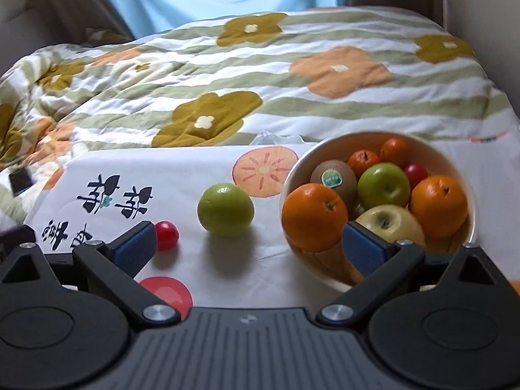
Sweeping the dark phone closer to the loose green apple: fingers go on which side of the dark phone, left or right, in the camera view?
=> left
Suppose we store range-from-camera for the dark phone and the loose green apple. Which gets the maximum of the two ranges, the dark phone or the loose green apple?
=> the dark phone
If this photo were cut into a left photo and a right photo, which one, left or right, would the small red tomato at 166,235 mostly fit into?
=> left
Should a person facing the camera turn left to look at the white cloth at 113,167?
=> no
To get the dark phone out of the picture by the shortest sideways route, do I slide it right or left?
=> left
